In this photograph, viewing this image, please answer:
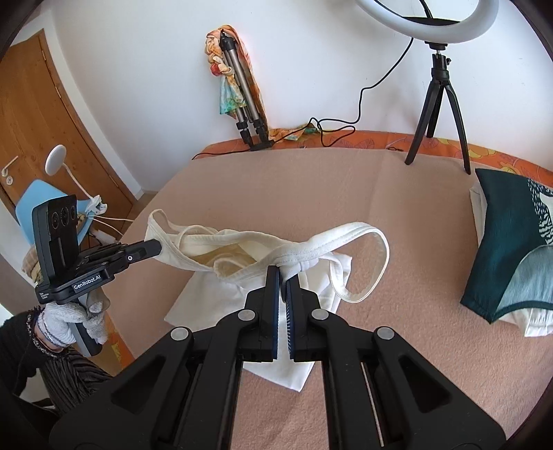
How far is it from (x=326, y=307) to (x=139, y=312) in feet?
1.027

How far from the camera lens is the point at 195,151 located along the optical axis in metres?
0.823

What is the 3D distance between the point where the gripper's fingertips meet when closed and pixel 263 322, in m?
0.055

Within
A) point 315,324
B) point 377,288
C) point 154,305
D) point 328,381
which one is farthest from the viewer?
point 154,305

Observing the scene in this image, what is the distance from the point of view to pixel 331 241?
0.393 feet

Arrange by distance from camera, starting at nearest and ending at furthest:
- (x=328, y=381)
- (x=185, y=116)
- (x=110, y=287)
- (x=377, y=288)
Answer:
(x=328, y=381) → (x=377, y=288) → (x=110, y=287) → (x=185, y=116)

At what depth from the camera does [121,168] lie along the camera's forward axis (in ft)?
4.549

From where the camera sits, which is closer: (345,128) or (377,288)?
(377,288)

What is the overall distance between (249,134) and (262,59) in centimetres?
20.8

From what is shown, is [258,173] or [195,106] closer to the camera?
[258,173]

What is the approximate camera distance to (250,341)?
0.068 meters

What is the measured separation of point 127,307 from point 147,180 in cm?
136.0

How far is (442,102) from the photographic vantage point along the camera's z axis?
0.288 m

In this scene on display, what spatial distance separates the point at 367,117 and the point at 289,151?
20.2 centimetres

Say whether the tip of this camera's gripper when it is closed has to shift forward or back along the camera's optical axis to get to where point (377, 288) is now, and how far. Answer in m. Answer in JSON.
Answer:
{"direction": "forward", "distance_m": 0.080}

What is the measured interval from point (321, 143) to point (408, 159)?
0.194 metres

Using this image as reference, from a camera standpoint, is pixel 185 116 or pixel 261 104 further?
pixel 185 116

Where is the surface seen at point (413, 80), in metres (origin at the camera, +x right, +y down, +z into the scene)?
(0.271, -0.274, 0.293)

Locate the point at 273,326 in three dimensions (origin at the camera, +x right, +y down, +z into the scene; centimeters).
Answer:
(-0.2, 4.1, 7.4)

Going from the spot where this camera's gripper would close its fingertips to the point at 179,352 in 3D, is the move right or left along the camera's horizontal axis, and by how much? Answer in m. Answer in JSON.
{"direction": "left", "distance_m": 0.034}

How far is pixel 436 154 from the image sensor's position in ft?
1.048

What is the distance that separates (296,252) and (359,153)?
1.088 ft

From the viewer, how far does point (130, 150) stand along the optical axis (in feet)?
3.710

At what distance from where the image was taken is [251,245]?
183 mm

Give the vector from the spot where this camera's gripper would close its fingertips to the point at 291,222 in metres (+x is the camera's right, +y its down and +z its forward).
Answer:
(0.019, -0.031, 0.189)

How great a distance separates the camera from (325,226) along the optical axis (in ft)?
0.958

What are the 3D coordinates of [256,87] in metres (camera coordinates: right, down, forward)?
(-0.051, -0.313, 0.438)
